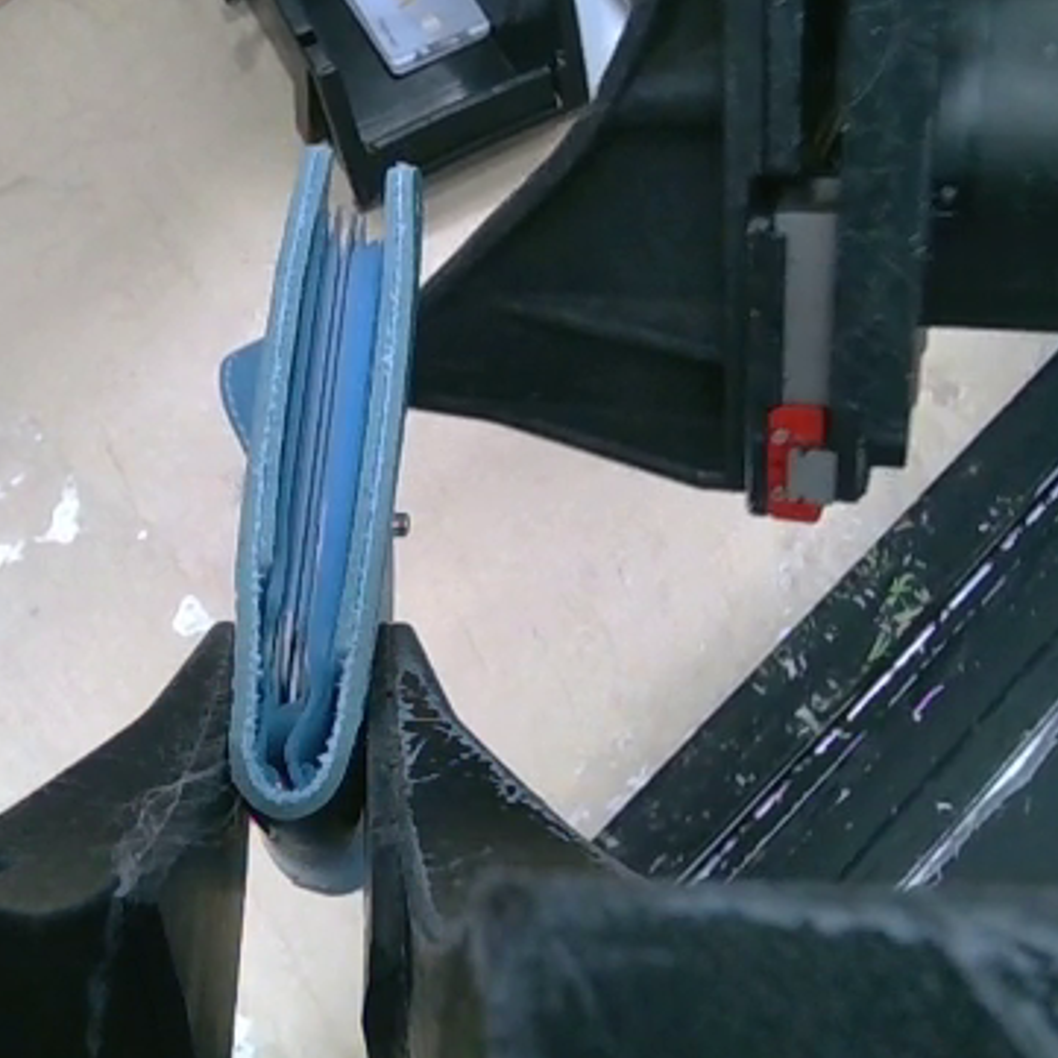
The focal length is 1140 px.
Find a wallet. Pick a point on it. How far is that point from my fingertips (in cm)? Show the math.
Where the fingertips would meet: pixel (320, 653), depth ≈ 14.8 cm
Wallet: pixel (315, 394), depth ≈ 11.9 cm
Forward = object depth - fingertip depth = 11.9 - 14.8 = -2.9 cm
Right of the fingertips ≈ 0.1 cm
Down from the fingertips ≈ -3.2 cm
Distance = sqrt(forward^2 + right^2 + down^2) = sqrt((-2.9)^2 + 0.1^2 + (-3.2)^2) = 4.3 cm
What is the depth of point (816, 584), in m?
0.498
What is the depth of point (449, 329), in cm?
20.7
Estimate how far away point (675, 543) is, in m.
0.500
